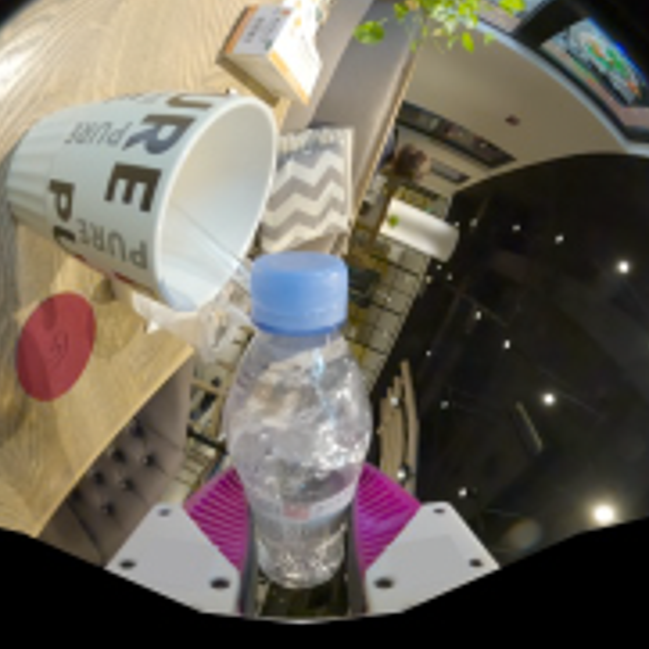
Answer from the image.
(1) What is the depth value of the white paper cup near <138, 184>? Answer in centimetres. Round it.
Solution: 7 cm or so.
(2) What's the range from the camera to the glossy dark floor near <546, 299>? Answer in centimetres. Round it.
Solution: 265 cm, roughly.
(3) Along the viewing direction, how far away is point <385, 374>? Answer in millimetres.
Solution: 6485 mm from the camera.
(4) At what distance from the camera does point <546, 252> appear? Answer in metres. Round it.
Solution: That's 2.71 m.
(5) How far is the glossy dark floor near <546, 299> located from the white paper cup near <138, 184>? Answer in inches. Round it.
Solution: Around 139 in, point to point.
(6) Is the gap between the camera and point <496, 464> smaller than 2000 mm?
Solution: No.
